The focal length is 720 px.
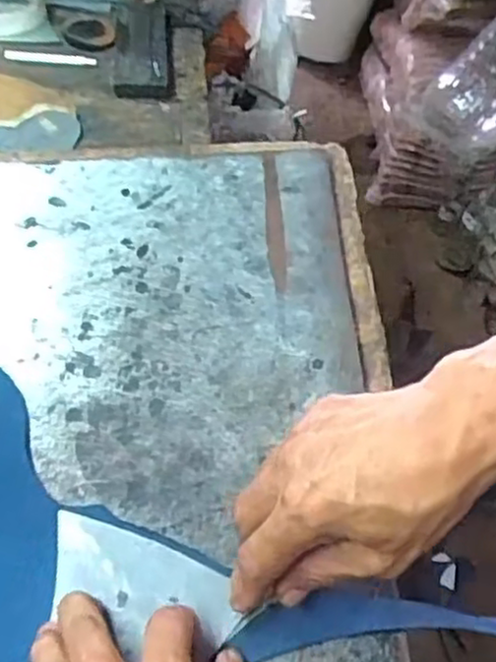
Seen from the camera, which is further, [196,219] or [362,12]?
[362,12]

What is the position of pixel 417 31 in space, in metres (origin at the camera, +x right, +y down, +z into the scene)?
(0.458, -0.807, 1.914)

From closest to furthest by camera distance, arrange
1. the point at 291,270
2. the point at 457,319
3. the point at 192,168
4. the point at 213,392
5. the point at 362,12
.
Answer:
1. the point at 213,392
2. the point at 291,270
3. the point at 192,168
4. the point at 457,319
5. the point at 362,12

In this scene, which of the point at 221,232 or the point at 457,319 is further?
the point at 457,319

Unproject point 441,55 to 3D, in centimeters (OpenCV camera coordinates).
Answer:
(50.6, -72.2, 186.2)

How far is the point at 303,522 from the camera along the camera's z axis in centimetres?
31.8

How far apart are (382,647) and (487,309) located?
148.2 centimetres

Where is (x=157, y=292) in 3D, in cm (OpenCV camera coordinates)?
(-6.4, -2.7, 51.3)

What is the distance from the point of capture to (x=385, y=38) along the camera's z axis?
197.4 centimetres

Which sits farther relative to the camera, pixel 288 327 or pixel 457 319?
pixel 457 319

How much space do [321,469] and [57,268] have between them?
0.929 ft

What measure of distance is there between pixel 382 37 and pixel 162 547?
1.89 metres

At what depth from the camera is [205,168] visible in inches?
22.85

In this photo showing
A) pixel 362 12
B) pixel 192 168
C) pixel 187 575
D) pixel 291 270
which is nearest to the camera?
pixel 187 575

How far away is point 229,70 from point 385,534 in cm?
101.4

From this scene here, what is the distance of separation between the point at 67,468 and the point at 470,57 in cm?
153.2

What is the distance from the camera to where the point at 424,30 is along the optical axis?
1.90 metres

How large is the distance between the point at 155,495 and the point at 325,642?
12.4 centimetres

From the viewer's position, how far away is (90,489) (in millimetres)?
429

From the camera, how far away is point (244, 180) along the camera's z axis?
572 mm

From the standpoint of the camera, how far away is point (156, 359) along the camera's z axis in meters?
0.48

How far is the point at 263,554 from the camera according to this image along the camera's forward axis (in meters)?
0.33

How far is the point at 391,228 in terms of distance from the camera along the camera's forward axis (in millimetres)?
1845
